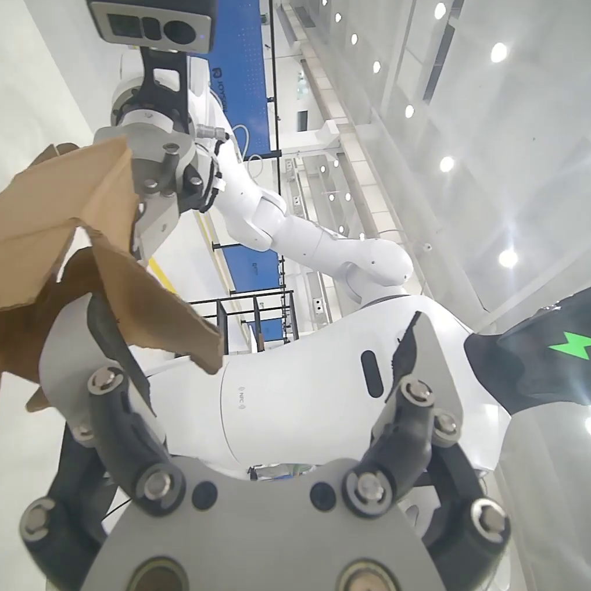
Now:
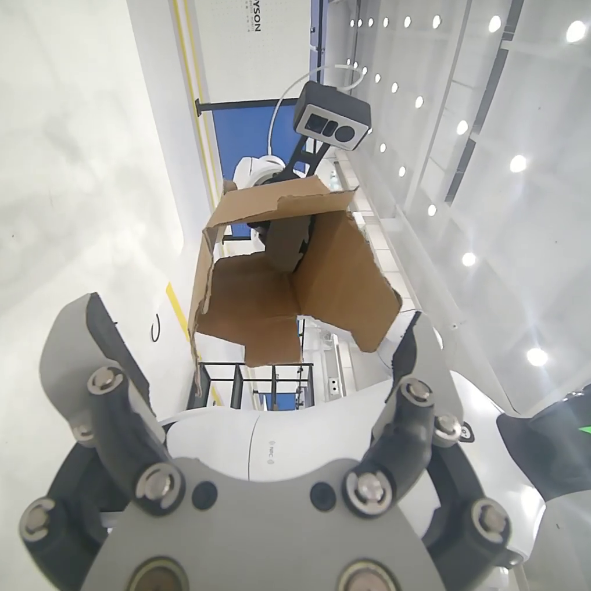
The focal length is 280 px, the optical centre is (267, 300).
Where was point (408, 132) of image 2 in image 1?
[380, 17]
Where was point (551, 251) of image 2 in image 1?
[529, 150]
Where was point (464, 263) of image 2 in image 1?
[442, 169]
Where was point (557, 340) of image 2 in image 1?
[529, 242]
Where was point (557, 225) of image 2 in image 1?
[537, 120]
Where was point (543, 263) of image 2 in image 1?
[520, 163]
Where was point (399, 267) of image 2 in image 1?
[376, 178]
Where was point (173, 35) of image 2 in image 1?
out of view
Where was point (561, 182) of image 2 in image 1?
[543, 72]
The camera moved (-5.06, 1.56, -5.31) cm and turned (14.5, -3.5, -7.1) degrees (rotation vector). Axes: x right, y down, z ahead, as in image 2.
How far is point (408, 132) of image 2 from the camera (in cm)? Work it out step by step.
Same point in image 1: (380, 17)
Lens distortion: too large to triangulate
Estimated depth ≈ 547.4 cm
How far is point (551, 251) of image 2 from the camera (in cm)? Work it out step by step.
Same point in image 1: (529, 150)
Lens distortion: too large to triangulate
Estimated depth ≈ 321.9 cm
